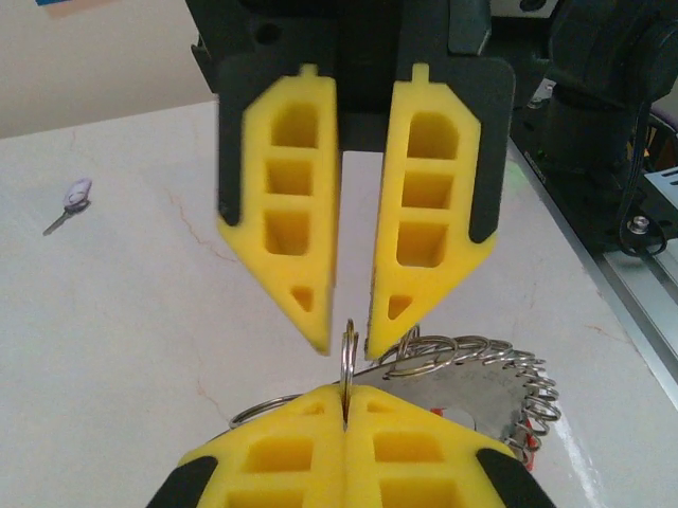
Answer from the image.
How far should the end effector advance along its axis to be level with the small silvery key @ column 76, row 200 in inches? Number only. Answer: 13.5
can u tell if the small silvery key @ column 76, row 200 is left or right of gripper Answer: left
